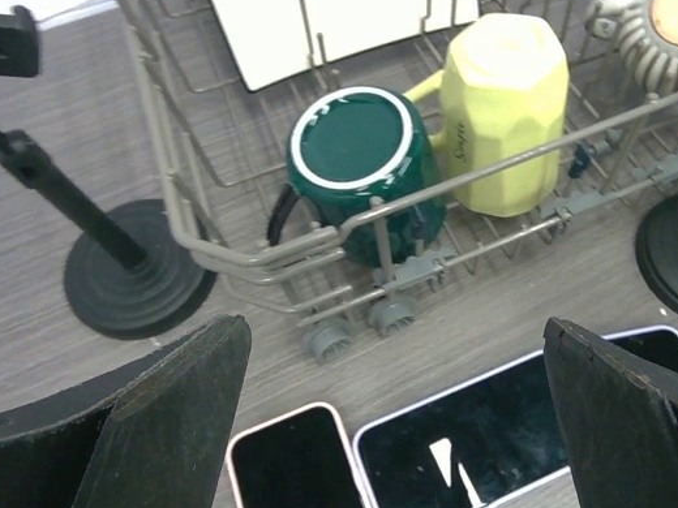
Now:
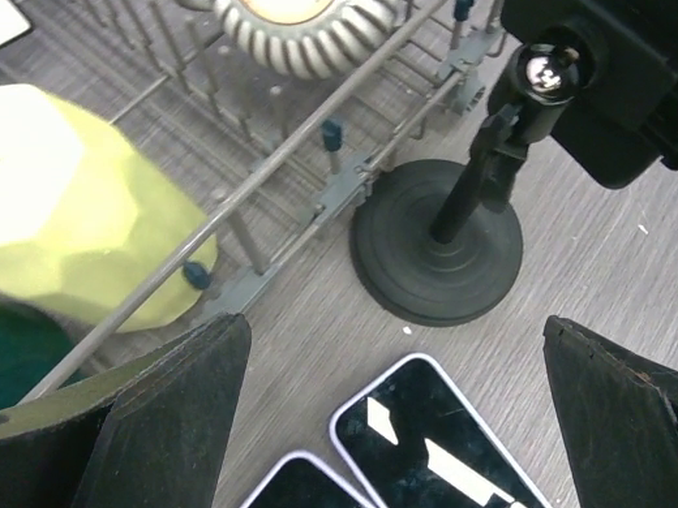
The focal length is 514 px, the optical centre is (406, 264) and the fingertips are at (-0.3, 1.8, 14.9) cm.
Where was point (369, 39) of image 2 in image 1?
out of view
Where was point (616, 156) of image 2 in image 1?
out of view
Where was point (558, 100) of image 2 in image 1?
out of view
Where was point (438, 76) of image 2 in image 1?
out of view
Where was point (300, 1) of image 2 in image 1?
out of view
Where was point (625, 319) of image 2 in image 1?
out of view
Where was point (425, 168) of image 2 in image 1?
out of view
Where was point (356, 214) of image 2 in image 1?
[652, 211]
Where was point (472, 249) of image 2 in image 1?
out of view
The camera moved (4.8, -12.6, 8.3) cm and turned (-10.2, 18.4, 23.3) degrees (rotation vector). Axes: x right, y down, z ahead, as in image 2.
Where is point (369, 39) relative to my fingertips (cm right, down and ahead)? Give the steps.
Match in image 1: out of view, so can't triangulate
Depth ~ 26.2 cm
Right of the camera = (x - centre x) * depth / focal length = (369 - 406) * 26.2 / 514 = -1.9 cm
Down from the camera = (y - centre y) * depth / focal length = (39 - 264) * 26.2 / 514 = -11.5 cm
Offset = (right, down, depth) - fingertips = (-1.9, -11.5, 26.2) - (-0.3, 1.8, 14.9) = (-1.6, -13.3, 11.3) cm
Is that point where the fingertips would close? no
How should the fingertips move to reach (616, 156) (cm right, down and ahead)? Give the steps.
Match in image 1: out of view, so can't triangulate
Depth ~ 21.5 cm
Right of the camera = (x - centre x) * depth / focal length = (616 - 406) * 21.5 / 514 = 8.8 cm
Down from the camera = (y - centre y) * depth / focal length = (156 - 264) * 21.5 / 514 = -4.5 cm
Offset = (right, down, depth) - fingertips = (8.8, -4.5, 21.5) - (-0.3, 1.8, 14.9) = (9.1, -6.3, 6.6) cm
Is that point where the fingertips would close? no
